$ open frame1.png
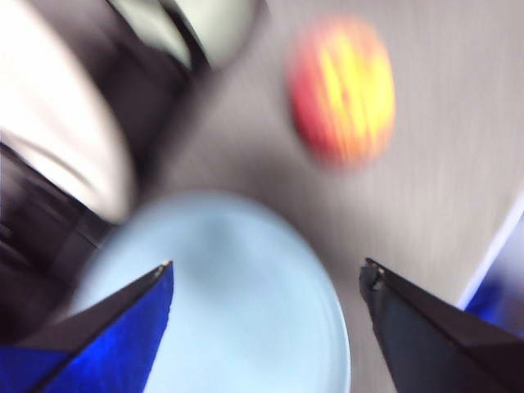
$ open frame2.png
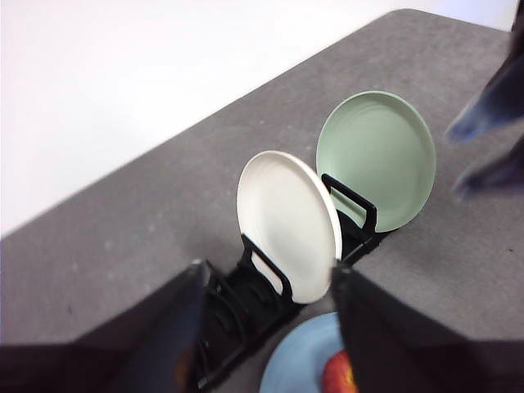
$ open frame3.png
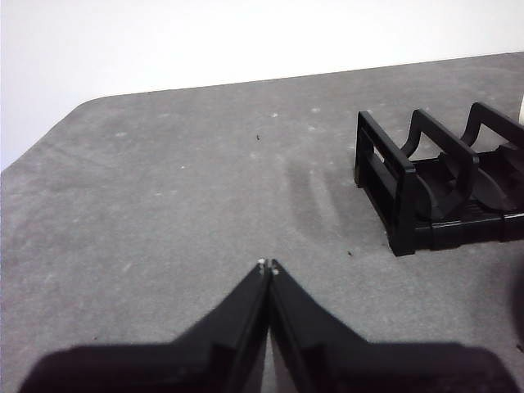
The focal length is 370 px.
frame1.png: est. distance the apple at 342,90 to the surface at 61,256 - 25.6 centimeters.
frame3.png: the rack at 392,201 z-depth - 29.7 centimeters.
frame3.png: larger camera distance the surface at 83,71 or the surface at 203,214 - The surface at 83,71.
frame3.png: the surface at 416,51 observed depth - 74.2 centimeters.
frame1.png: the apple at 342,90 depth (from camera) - 23.2 centimeters.
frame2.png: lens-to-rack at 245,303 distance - 52.5 centimeters.
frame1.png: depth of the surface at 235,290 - 27.2 centimeters.
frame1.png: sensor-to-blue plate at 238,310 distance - 26.8 centimeters.
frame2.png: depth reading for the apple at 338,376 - 9.2 centimeters.
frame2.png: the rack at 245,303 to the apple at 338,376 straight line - 44.8 centimeters.
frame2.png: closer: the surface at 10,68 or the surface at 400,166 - The surface at 400,166.
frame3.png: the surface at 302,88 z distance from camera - 67.6 centimeters.
